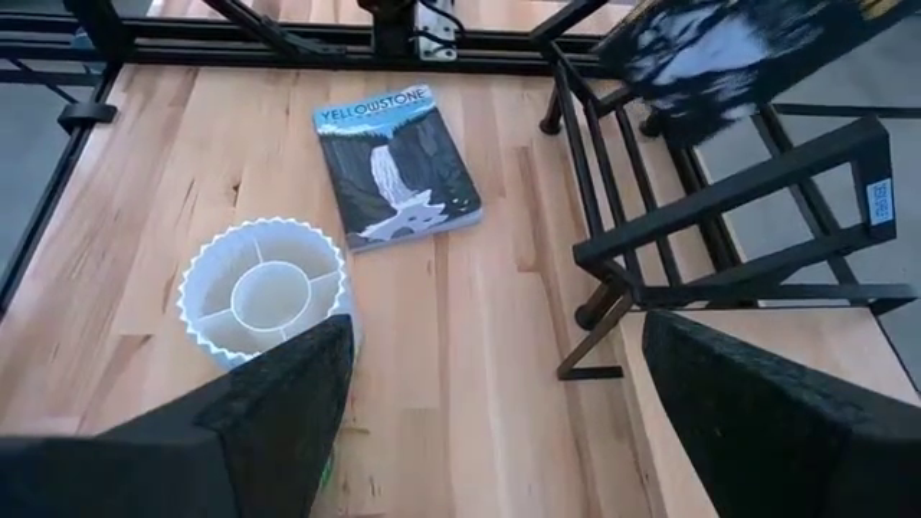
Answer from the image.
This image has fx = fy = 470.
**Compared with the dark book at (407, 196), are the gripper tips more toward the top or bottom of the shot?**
bottom

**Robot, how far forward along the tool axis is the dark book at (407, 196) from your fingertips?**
424mm

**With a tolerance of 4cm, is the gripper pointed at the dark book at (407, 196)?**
nope

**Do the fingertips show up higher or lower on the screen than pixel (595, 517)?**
higher

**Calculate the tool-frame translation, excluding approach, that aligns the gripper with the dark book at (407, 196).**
left: 70mm; down: 66mm

